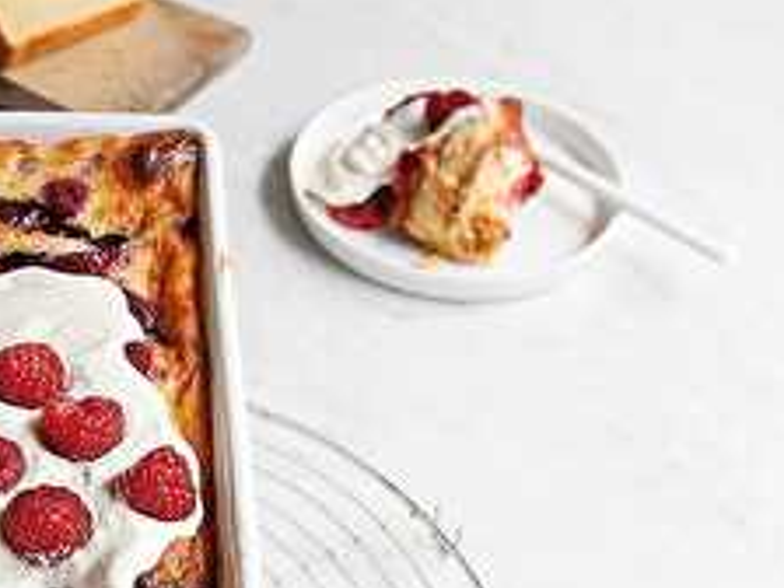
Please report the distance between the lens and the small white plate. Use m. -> Roughly 1.28 metres
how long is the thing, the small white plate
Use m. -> Roughly 0.15 metres
